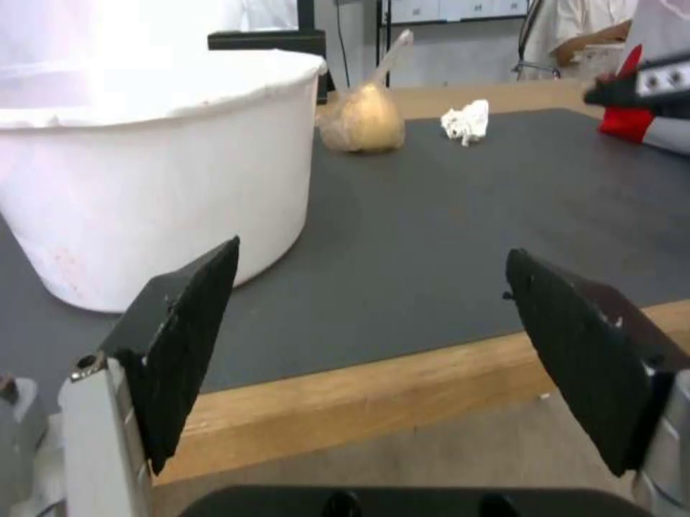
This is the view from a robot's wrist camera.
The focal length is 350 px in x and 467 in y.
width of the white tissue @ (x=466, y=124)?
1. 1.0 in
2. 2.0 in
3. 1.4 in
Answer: 2
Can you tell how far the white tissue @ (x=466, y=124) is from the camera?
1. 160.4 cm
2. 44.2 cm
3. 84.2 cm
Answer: 2
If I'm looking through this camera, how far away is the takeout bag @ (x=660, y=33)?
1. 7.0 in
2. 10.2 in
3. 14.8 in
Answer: 3
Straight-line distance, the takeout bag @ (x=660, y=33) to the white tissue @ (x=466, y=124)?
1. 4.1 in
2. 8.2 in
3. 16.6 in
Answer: 2
